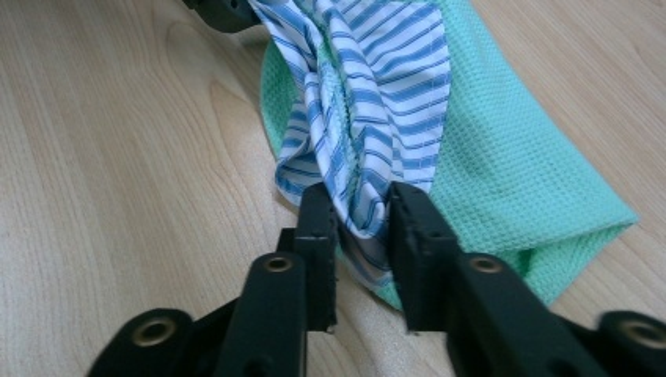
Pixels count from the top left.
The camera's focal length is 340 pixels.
Given 0.06 metres, is the spot at 552,204 nearer the camera than that?
No
Given 0.059 metres, is the green cloth seen at 511,173 nearer the camera than that?
No
Given 0.075 metres, is the striped cloth seen at 385,79 nearer the camera than that?
No
Given 0.08 metres, is the spot at 148,278 nearer the camera than that?
No
Given 0.2 metres, is the spot at 300,109 nearer the camera than that?
Yes
Given 0.07 metres, is the spot at 391,231 nearer the camera than that?
No
